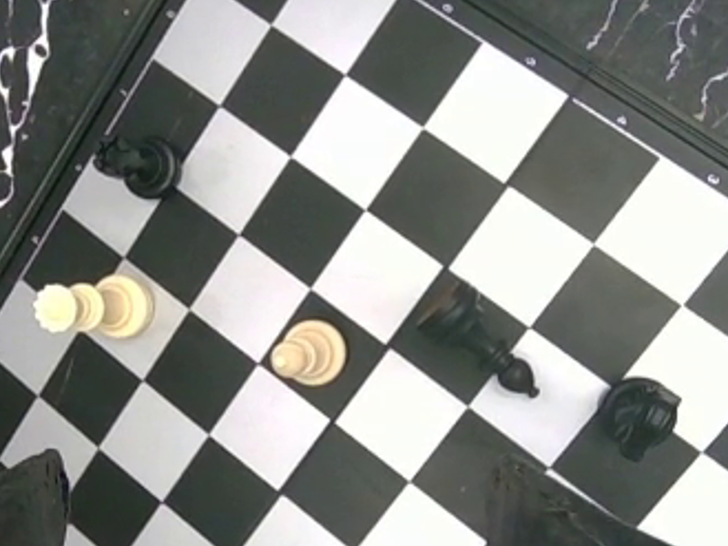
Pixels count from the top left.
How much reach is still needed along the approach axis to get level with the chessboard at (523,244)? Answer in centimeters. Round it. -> approximately 15 cm
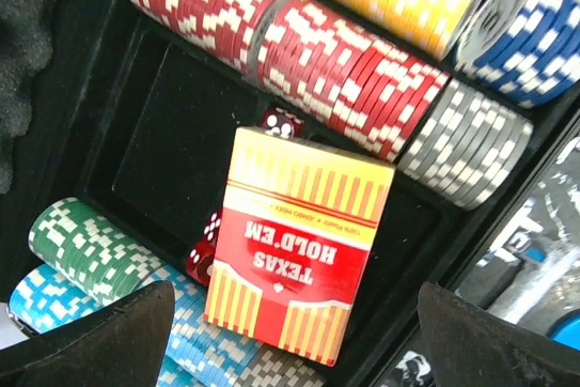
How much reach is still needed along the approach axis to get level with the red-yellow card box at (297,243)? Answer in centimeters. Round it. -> approximately 3 cm
